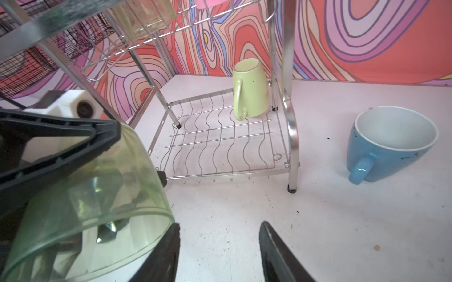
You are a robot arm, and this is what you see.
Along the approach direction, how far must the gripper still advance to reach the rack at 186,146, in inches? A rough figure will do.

14 in

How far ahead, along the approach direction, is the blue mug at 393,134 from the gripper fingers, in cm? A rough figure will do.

16 cm

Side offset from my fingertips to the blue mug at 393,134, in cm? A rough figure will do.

right by 28 cm

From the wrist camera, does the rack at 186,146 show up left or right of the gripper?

left

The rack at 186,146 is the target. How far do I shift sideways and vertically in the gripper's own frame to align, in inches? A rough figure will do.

left by 3 in, down by 5 in

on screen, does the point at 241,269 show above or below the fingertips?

below

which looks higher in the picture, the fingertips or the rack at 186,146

the rack at 186,146

